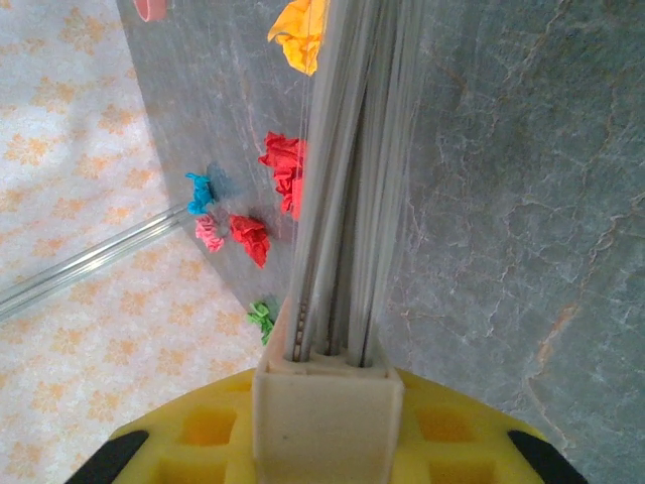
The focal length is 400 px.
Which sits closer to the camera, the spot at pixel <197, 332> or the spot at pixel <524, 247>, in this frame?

the spot at pixel <524, 247>

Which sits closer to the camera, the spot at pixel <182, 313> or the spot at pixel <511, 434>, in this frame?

the spot at pixel <511, 434>

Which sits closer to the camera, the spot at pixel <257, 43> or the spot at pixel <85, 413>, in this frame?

the spot at pixel <257, 43>

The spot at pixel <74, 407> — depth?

659 millimetres

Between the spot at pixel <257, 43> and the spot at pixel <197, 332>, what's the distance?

620 millimetres

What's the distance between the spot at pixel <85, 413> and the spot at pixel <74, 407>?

22 millimetres

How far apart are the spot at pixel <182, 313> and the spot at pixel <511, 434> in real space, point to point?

783 millimetres

